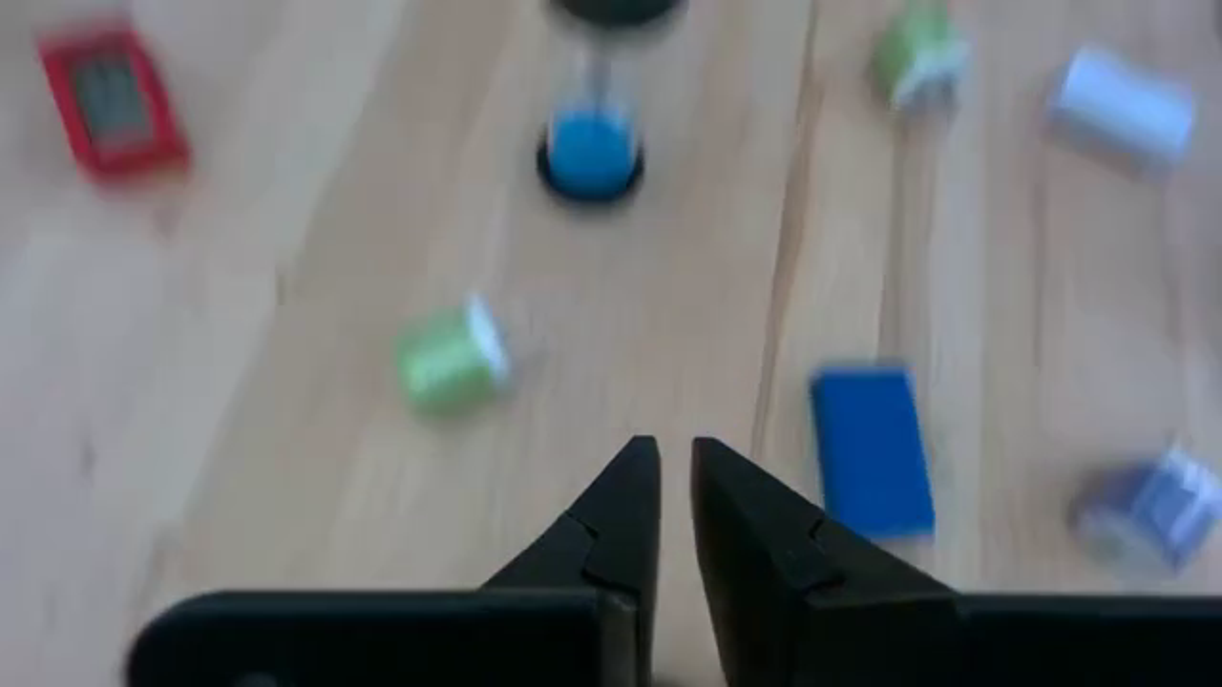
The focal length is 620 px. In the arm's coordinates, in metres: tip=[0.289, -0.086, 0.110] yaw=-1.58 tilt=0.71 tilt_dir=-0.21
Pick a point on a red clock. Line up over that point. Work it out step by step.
Red clock: at (121, 123)
Going straight down, the gripper lands at: (590, 514)
Gap right in the image ≈ -0.182 m
Gap up in the image ≈ 0.140 m
Image right, in the arm's axes = (cos(yaw), sin(yaw)) = (cos(-1.58), sin(-1.58)) = (-0.009, -1.000)
Image up, in the arm's axes = (-sin(yaw), cos(yaw)) = (1.000, -0.009)
Move = gap right * image right + gap up * image up = -0.182 * (-0.009, -1.000) + 0.140 * (1.000, -0.009) = (0.142, 0.181) m
New position = tip + move = (0.289, -0.086) + (0.142, 0.181) = (0.431, 0.095) m
Length of the move = sqrt(0.142^2 + 0.181^2) = 0.230 m
Already lined up (within 0.02 m)? 0.230 >= 0.02, so no
